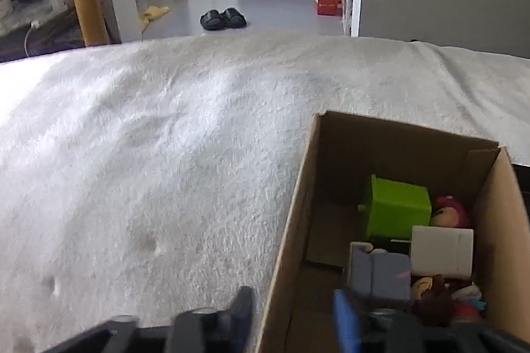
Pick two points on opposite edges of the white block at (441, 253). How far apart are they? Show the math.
Real span ≈ 3.2 cm
Edges: (440, 276), (443, 227)
Apparent span = √((443 - 440)² + (276 - 227)²) = 49 px
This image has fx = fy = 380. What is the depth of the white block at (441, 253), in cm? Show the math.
Distance from the camera = focal length × real span / apparent span = 380 × 3.2 / 49 = 24.8 cm
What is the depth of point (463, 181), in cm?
26.9
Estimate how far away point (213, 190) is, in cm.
34.1
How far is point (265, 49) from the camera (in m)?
0.590
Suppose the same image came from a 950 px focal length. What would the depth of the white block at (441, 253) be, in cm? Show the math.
Distance from the camera = focal length × real span / apparent span = 950 × 3.2 / 49 = 62.0 cm
